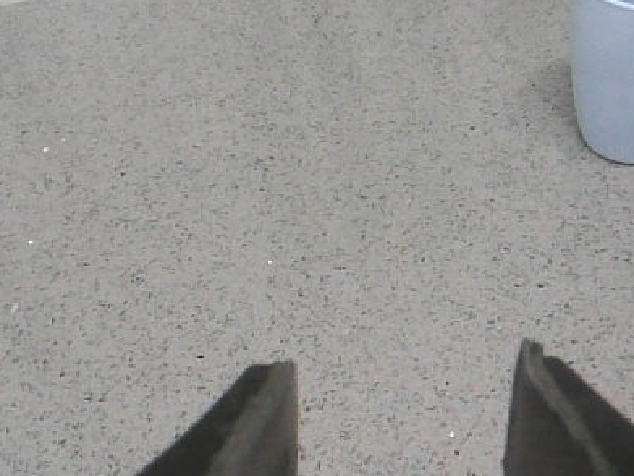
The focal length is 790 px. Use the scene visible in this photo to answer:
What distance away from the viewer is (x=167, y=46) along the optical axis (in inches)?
21.77

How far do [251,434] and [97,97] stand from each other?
466mm

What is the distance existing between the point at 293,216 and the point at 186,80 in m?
0.149

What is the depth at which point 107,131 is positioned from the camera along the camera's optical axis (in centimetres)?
50.3

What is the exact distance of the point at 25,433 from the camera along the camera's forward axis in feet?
1.221

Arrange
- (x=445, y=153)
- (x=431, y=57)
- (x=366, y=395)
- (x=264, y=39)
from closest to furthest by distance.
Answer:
(x=366, y=395) → (x=445, y=153) → (x=431, y=57) → (x=264, y=39)

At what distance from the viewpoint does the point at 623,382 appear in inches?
13.08

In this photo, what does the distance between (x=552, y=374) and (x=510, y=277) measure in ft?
0.917

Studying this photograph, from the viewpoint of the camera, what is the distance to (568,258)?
379mm

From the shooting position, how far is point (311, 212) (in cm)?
42.9

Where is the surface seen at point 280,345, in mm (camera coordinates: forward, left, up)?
(377, 17, -51)

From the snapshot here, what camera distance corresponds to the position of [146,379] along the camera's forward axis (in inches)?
14.89

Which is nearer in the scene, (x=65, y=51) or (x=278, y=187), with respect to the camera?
(x=278, y=187)

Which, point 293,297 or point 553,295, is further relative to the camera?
point 293,297

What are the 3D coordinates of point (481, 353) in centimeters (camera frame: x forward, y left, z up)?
(35.4, -7.4, -5.2)

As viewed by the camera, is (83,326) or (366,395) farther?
(83,326)

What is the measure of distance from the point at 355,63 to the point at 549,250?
19.3 centimetres

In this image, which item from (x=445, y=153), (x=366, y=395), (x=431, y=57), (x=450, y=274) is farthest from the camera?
(x=431, y=57)

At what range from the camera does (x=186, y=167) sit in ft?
1.539

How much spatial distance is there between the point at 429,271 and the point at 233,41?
0.798 ft

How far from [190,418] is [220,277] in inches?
3.09

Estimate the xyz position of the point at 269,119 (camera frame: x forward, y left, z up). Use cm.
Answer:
(48.6, 2.9, 7.2)

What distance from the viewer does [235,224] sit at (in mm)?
434
